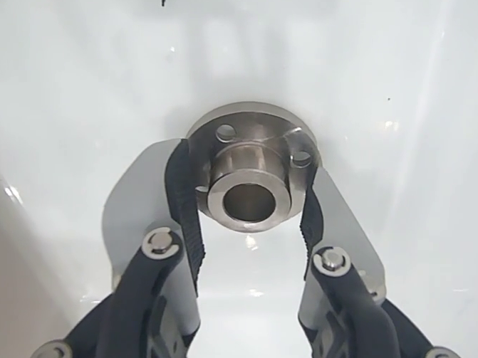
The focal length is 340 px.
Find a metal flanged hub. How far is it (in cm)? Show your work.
Pixel: (253, 153)
Edge pixels: (246, 102), (266, 229)
Size in pixels = √((266 − 246)² + (229 − 102)²) = 129 px
Actual size ≈ 4.9 cm
Depth = focal length × actual size / size in pixels = 340 × 4.9 / 129 = 12.9 cm
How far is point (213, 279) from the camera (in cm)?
18.2
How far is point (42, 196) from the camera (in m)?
0.148
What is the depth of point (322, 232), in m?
0.097
